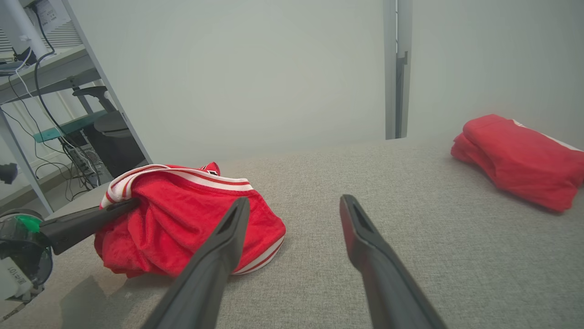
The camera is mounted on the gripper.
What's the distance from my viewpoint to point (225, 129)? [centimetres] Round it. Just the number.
83
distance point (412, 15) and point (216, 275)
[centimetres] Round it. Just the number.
77
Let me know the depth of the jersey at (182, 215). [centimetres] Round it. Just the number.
22
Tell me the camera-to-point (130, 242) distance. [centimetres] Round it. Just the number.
23
